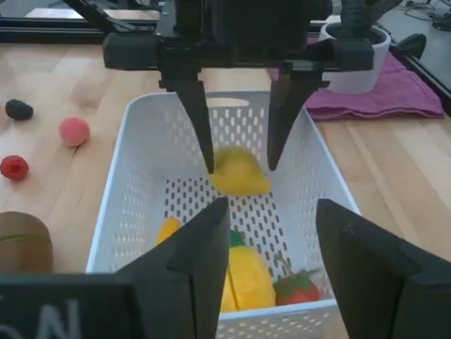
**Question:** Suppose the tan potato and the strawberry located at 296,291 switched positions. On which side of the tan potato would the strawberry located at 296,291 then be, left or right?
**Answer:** left

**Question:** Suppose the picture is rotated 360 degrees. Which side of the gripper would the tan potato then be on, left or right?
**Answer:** left

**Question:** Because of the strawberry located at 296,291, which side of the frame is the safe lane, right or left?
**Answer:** left

